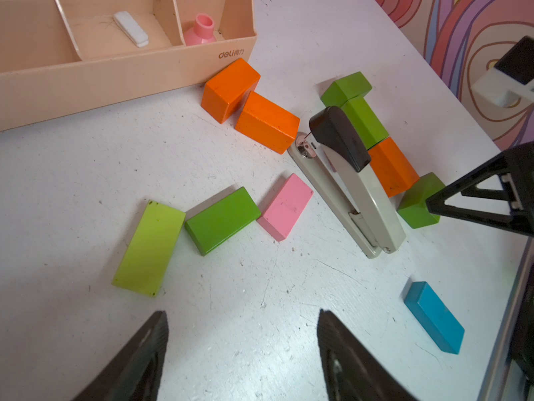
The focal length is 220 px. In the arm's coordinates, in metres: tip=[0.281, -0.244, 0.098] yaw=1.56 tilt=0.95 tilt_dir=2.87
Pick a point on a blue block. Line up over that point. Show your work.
Blue block: at (423, 302)
Going straight down, the gripper lands at: (203, 317)
Gap right in the picture ≈ 0.217 m
Gap up in the picture ≈ 0.008 m
Picture right, in the arm's axes = (cos(yaw), sin(yaw)) = (cos(1.56), sin(1.56)) = (0.011, 1.000)
Picture up, in the arm's axes = (-sin(yaw), cos(yaw)) = (-1.000, 0.011)
Move = gap right * picture right + gap up * picture up = 0.217 * (0.011, 1.000) + 0.008 * (-1.000, 0.011) = (-0.006, 0.217) m
Goal = tip + move = (0.281, -0.244) + (-0.006, 0.217) = (0.275, -0.027) m
Distance to move = sqrt((-0.006)^2 + 0.217^2) = 0.217 m
Lined up to begin with (within 0.02 m)? 0.217 >= 0.02, so no
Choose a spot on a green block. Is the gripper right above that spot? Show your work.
Green block: at (227, 216)
Going straight down, the gripper lands at: (203, 317)
Gap right in the picture ≈ 0.012 m
Gap up in the picture ≈ 0.070 m
Picture right, in the arm's axes = (cos(yaw), sin(yaw)) = (cos(1.56), sin(1.56)) = (0.011, 1.000)
Picture up, in the arm's axes = (-sin(yaw), cos(yaw)) = (-1.000, 0.011)
Move = gap right * picture right + gap up * picture up = 0.012 * (0.011, 1.000) + 0.070 * (-1.000, 0.011) = (-0.070, 0.013) m
Goal = tip + move = (0.281, -0.244) + (-0.070, 0.013) = (0.211, -0.231) m
Distance to move = sqrt((-0.070)^2 + 0.013^2) = 0.071 m
Lined up (within 0.02 m)? 0.071 >= 0.02, so no
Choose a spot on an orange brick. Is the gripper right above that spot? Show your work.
Orange brick: at (227, 88)
Going straight down, the gripper lands at: (203, 317)
Gap right in the picture ≈ 0.005 m
Gap up in the picture ≈ 0.185 m
Picture right, in the arm's axes = (cos(yaw), sin(yaw)) = (cos(1.56), sin(1.56)) = (0.011, 1.000)
Picture up, in the arm's axes = (-sin(yaw), cos(yaw)) = (-1.000, 0.011)
Move = gap right * picture right + gap up * picture up = 0.005 * (0.011, 1.000) + 0.185 * (-1.000, 0.011) = (-0.185, 0.007) m
Goal = tip + move = (0.281, -0.244) + (-0.185, 0.007) = (0.096, -0.237) m
Distance to move = sqrt((-0.185)^2 + 0.007^2) = 0.185 m
Lined up (within 0.02 m)? 0.185 >= 0.02, so no
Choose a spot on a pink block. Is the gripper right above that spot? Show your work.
Pink block: at (278, 219)
Going straight down, the gripper lands at: (203, 317)
Gap right in the picture ≈ 0.060 m
Gap up in the picture ≈ 0.074 m
Picture right, in the arm's axes = (cos(yaw), sin(yaw)) = (cos(1.56), sin(1.56)) = (0.011, 1.000)
Picture up, in the arm's axes = (-sin(yaw), cos(yaw)) = (-1.000, 0.011)
Move = gap right * picture right + gap up * picture up = 0.060 * (0.011, 1.000) + 0.074 * (-1.000, 0.011) = (-0.073, 0.061) m
Goal = tip + move = (0.281, -0.244) + (-0.073, 0.061) = (0.208, -0.183) m
Distance to move = sqrt((-0.073)^2 + 0.061^2) = 0.095 m
Lined up (within 0.02 m)? 0.095 >= 0.02, so no
